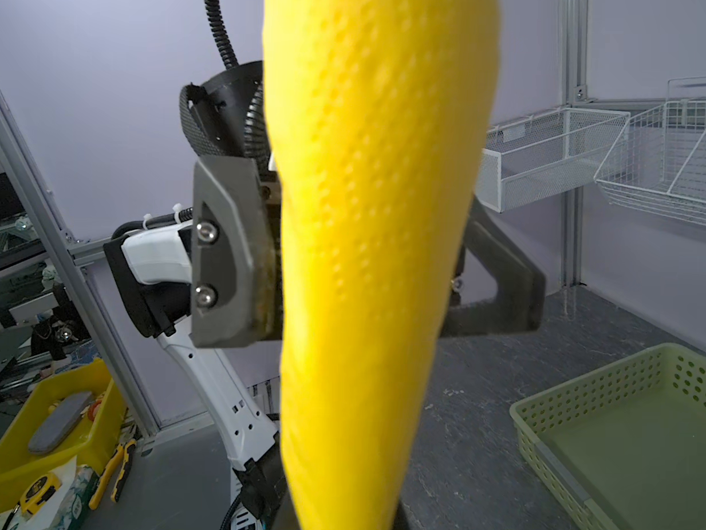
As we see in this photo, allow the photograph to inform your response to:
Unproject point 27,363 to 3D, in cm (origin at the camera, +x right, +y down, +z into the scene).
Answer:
(-95.4, 26.8, 109.2)

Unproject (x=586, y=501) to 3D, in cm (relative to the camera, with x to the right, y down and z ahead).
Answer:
(25.9, 24.6, 45.0)

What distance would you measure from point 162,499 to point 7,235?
53.5 cm

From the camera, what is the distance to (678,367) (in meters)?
0.62

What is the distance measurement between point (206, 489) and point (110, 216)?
1.543ft

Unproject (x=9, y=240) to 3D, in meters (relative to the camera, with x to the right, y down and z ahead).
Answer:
(-0.646, -0.044, 0.693)

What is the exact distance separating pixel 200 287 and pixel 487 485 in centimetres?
58.1

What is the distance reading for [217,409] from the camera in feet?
1.56

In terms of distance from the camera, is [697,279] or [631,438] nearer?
[631,438]

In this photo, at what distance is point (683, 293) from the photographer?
73.9 centimetres

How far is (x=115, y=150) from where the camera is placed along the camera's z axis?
0.63 metres

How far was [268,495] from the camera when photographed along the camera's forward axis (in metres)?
0.47

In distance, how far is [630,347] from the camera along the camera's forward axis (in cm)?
75.2

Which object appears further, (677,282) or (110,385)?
(110,385)

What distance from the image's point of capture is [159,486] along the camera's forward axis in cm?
67.2

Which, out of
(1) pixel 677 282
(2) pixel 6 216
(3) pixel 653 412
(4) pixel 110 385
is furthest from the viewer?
(4) pixel 110 385

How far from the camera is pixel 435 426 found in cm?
67.9

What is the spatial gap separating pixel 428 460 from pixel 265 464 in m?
0.27

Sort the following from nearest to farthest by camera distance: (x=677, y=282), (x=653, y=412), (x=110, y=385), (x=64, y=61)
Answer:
(x=64, y=61) < (x=653, y=412) < (x=677, y=282) < (x=110, y=385)

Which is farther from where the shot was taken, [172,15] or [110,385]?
[110,385]

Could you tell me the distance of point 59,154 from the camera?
0.61 m

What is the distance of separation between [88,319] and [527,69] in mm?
961

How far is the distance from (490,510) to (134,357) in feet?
2.18
